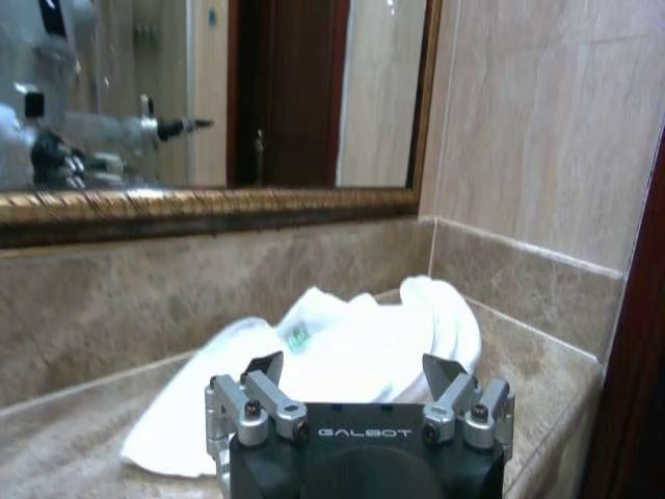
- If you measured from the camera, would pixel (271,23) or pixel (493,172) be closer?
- pixel (493,172)
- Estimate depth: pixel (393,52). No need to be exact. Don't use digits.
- thirty-five inches
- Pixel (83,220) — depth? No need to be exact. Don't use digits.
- fourteen inches
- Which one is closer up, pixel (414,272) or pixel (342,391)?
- pixel (342,391)
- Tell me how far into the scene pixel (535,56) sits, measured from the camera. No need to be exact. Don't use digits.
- twenty-six inches
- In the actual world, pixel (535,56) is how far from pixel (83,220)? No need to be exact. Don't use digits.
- thirty inches
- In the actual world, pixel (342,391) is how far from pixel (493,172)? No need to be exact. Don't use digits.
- twenty-one inches
